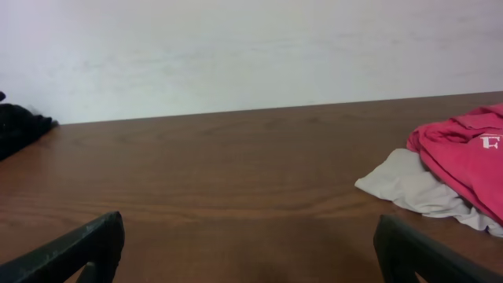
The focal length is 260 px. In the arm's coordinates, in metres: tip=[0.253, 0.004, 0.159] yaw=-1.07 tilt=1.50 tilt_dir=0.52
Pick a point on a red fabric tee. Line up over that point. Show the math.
Red fabric tee: pixel (457, 144)
Where the gripper would land: below the image
Offset right in the image: about 0.254 m
Offset up in the image: about 0.224 m
Image right, in the arm's axes = (cos(yaw), sin(yaw)) = (cos(-1.07), sin(-1.07)) = (0.480, -0.877)
Image up, in the arm's axes = (-sin(yaw), cos(yaw)) = (0.877, 0.480)
Move = offset right * image right + offset up * image up = 0.254 * (0.480, -0.877) + 0.224 * (0.877, 0.480) = (0.318, -0.115) m
Goal = tip + move = (0.253, 0.004) + (0.318, -0.115) = (0.571, -0.111) m
Length of the move = sqrt(0.318^2 + (-0.115)^2) = 0.338 m
Lined up before moving (within 0.02 m)? 0.338 >= 0.02, so no
